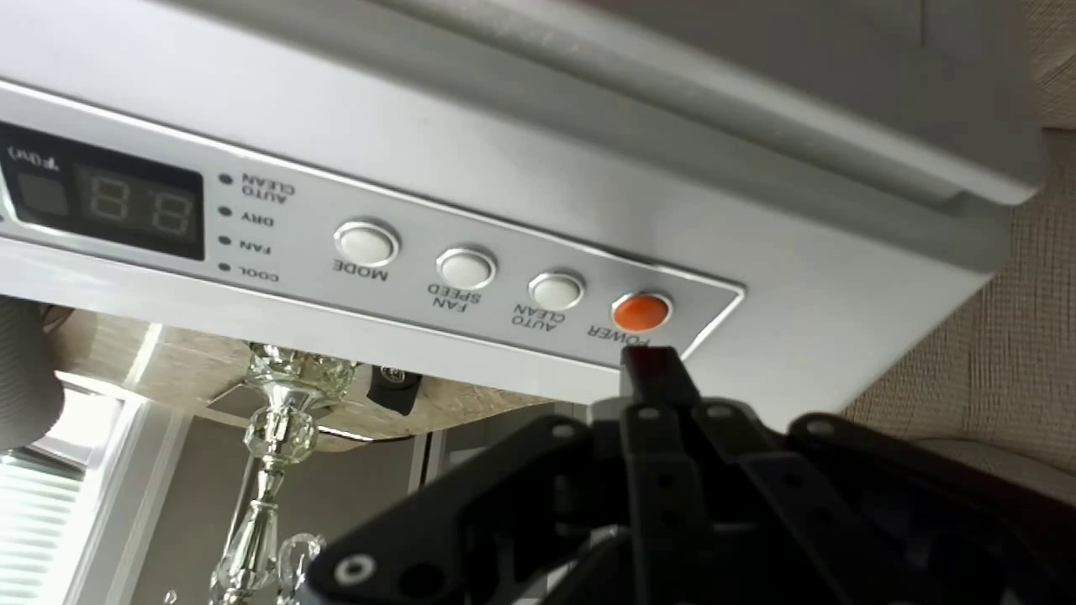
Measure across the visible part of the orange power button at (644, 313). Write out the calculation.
True span ≈ 1.7 cm
Edge pixels: (611, 313), (672, 313)
Span in pixels = 672 − 611 = 61 px
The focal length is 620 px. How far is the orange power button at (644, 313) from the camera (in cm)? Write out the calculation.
Distance = focal length × true span / span in pixels = 620 × 1.7 / 61 = 17.3 cm
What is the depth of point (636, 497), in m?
0.094
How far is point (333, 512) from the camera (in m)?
1.309
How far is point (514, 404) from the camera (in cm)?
95.6
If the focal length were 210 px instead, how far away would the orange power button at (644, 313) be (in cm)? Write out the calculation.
Distance = focal length × true span / span in pixels = 210 × 1.7 / 61 = 5.9 cm
